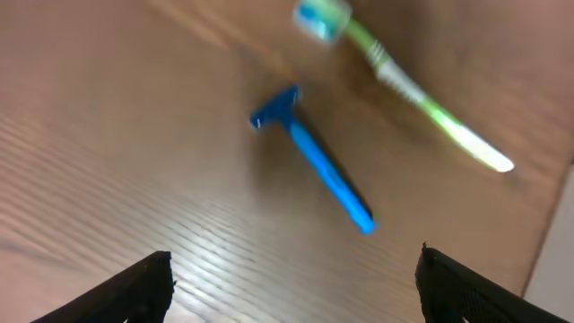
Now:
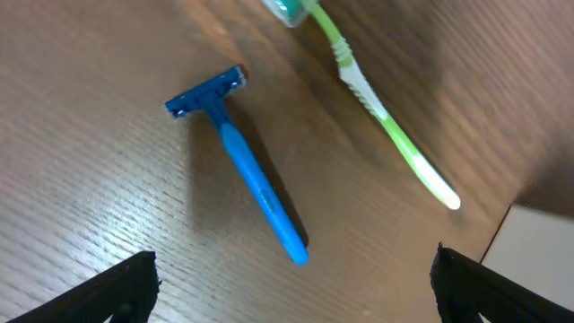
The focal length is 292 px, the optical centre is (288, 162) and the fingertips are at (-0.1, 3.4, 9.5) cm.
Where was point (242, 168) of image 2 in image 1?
[309, 155]
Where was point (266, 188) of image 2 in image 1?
[331, 169]
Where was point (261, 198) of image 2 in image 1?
[327, 178]
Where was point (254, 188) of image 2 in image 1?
[321, 170]
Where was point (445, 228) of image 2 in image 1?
[500, 190]
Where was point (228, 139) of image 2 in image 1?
[296, 135]
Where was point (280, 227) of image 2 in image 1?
[346, 200]
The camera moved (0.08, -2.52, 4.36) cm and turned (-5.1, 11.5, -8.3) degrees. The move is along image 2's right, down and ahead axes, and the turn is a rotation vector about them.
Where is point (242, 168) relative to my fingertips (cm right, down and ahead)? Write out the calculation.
Match in image 1: (309, 155)
Lens distortion: small
Without the rotation = (309, 155) rotated by (5.1, -11.5, 8.3) degrees = (253, 128)
Parallax in y = 128 - 168 = -40 px
Pixels from centre = 128 - 162 = -34 px
Depth = (focal length × move down - pixels from centre × move ahead) / parallax = (292 × (-2.52) - (-34) × 4.36) / (-40) = (-735.84 - (-148.24)) / (-40) = -587.6 / (-40) = 14.7 cm
Right of the camera = (x - centre x) × depth / focal length = (242 - 288) × 14.7 / 292 = -2.3 cm
Down from the camera = (y - centre y) × depth / focal length = (168 - 162) × 14.7 / 292 = 0.3 cm
Offset = (right, down, depth) - fingertips = (-2.3, 0.3, 14.7) - (-0.1, 3.4, 9.5) = (-2.2, -3.1, 5.2) cm
Between the fingers? no
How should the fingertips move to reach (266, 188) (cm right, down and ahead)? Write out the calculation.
Match in image 1: (331, 169)
Lens distortion: small
Without the rotation = (331, 169) rotated by (5.1, -11.5, 8.3) degrees = (273, 145)
Parallax in y = 145 - 188 = -43 px
Pixels from centre = 145 - 162 = -17 px
Depth = (focal length × move down - pixels from centre × move ahead) / parallax = (292 × (-2.52) - (-17) × 4.36) / (-43) = (-735.84 - (-74.12)) / (-43) = -661.72 / (-43) = 15.4 cm
Right of the camera = (x - centre x) × depth / focal length = (266 - 288) × 15.4 / 292 = -1.2 cm
Down from the camera = (y - centre y) × depth / focal length = (188 - 162) × 15.4 / 292 = 1.4 cm
Offset = (right, down, depth) - fingertips = (-1.2, 1.4, 15.4) - (-0.1, 3.4, 9.5) = (-1.1, -2.0, 5.9) cm
Between the fingers? no
